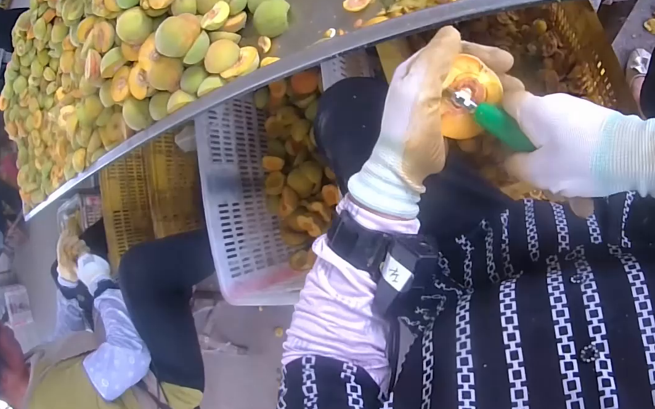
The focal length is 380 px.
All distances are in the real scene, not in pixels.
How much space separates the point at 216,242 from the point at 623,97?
0.806 meters

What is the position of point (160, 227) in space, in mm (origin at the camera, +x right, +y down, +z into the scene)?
(-462, 60, 959)

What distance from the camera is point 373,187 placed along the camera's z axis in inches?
11.00

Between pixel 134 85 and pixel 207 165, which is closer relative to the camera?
pixel 134 85

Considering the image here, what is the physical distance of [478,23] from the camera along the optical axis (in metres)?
0.730

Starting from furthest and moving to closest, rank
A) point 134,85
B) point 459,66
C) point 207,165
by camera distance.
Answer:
1. point 207,165
2. point 134,85
3. point 459,66

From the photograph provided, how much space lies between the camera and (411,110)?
0.809 ft

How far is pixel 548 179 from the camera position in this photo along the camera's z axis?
20.8 cm

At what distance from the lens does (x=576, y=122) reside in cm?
18.6

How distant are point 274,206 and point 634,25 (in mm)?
981

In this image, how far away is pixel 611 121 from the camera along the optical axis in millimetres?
176

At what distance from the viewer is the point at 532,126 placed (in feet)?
0.700

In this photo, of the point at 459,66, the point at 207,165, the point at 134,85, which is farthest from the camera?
the point at 207,165

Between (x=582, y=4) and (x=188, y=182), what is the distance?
1.101 meters

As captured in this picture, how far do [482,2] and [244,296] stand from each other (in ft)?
2.275

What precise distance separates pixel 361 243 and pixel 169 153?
0.955m

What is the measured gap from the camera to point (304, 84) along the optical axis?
0.889 metres

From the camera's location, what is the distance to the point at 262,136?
38.68 inches

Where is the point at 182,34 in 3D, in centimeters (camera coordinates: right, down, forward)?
(-24.0, -25.5, 51.8)

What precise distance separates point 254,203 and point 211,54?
0.455 m

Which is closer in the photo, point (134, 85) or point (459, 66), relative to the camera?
point (459, 66)

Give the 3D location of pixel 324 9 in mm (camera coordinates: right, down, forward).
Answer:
(-18, -284, 505)
